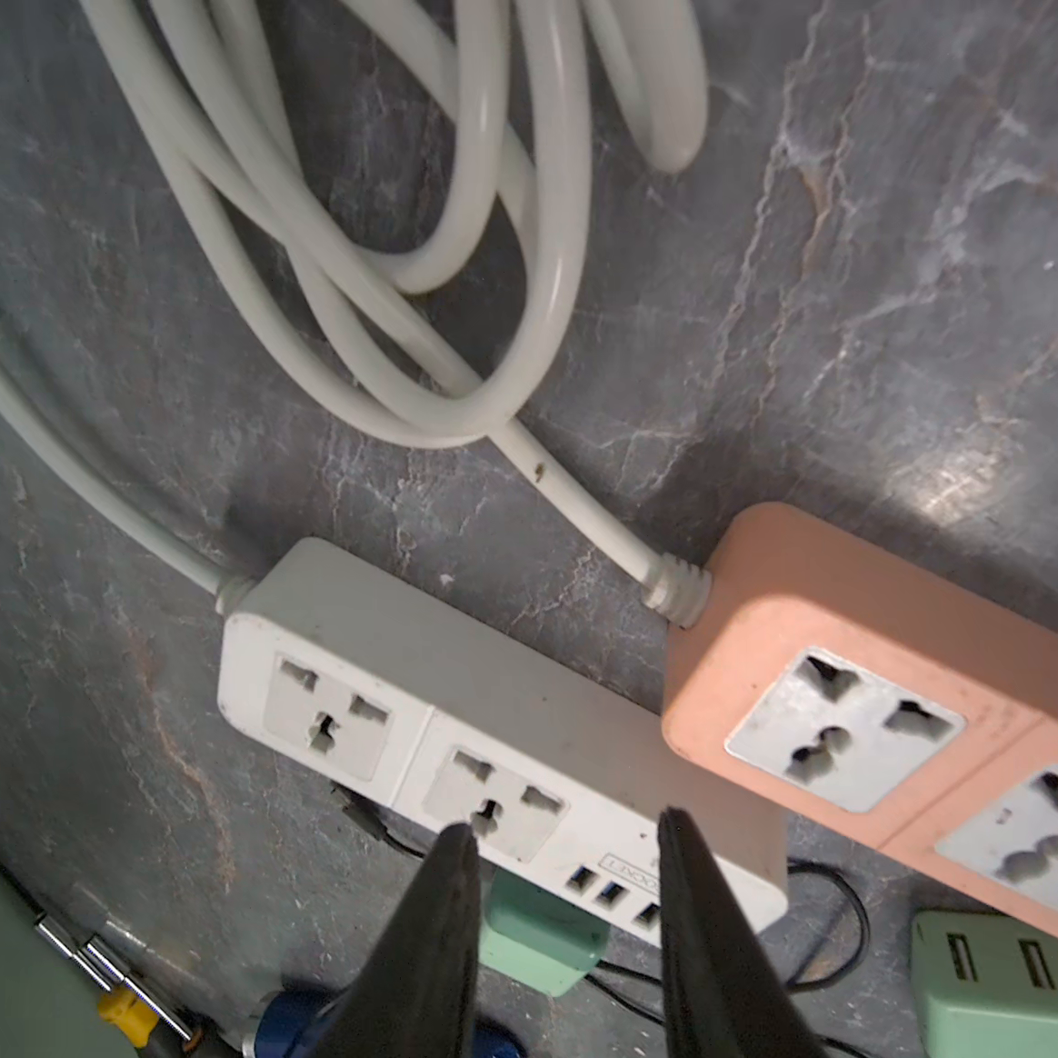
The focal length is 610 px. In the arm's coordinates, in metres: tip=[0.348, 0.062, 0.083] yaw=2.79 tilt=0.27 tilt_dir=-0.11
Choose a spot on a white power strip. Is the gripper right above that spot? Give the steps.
White power strip: pixel (368, 679)
Going straight down, the gripper lands at: (640, 591)
Gap right in the image ≈ -0.064 m
Gap up in the image ≈ -0.018 m
Image right, in the arm's axes = (cos(yaw), sin(yaw)) = (cos(2.79), sin(2.79)) = (-0.939, 0.344)
Image up, in the arm's axes = (-sin(yaw), cos(yaw)) = (-0.344, -0.939)
Move = gap right × image right + gap up × image up = -0.064 × (-0.939, 0.344) + (-0.018) × (-0.344, -0.939) = (0.066, -0.005) m
Goal = tip + move = (0.348, 0.062) + (0.066, -0.005) = (0.414, 0.057) m
Distance to move = √(0.066² + (-0.005)²) = 0.066 m
Lined up (within 0.02 m)? 0.066 ≥ 0.02, so no
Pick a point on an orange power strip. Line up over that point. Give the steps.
Orange power strip: pixel (864, 691)
Going straight down, the gripper lands at: (640, 591)
Gap right in the image ≈ 0.048 m
Gap up in the image ≈ 0.008 m, ignoring height (the point only appears below the landing spot because of the viewpoint)
Image right, in the arm's axes = (cos(yaw), sin(yaw)) = (cos(2.79), sin(2.79)) = (-0.939, 0.344)
Image up, in the arm's axes = (-sin(yaw), cos(yaw)) = (-0.344, -0.939)
Move = gap right × image right + gap up × image up = 0.048 × (-0.939, 0.344) + 0.008 × (-0.344, -0.939) = (-0.048, 0.009) m
Goal = tip + move = (0.348, 0.062) + (-0.048, 0.009) = (0.300, 0.071) m
Distance to move = √((-0.048)² + 0.009²) = 0.049 m
Lined up before moving (within 0.02 m)? 0.049 ≥ 0.02, so no
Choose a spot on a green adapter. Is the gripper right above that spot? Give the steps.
Green adapter: pixel (1004, 993)
Going straight down, the gripper lands at: (640, 591)
Gap right in the image ≈ 0.110 m
Gap up in the image ≈ -0.095 m
Image right, in the arm's axes = (cos(yaw), sin(yaw)) = (cos(2.79), sin(2.79)) = (-0.939, 0.344)
Image up, in the arm's axes = (-sin(yaw), cos(yaw)) = (-0.344, -0.939)
Move = gap right × image right + gap up × image up = 0.110 × (-0.939, 0.344) + (-0.095) × (-0.344, -0.939) = (-0.071, 0.127) m
Goal = tip + move = (0.348, 0.062) + (-0.071, 0.127) = (0.277, 0.189) m
Distance to move = √((-0.071)² + 0.127²) = 0.145 m
Lined up (within 0.02 m)? 0.145 ≥ 0.02, so no
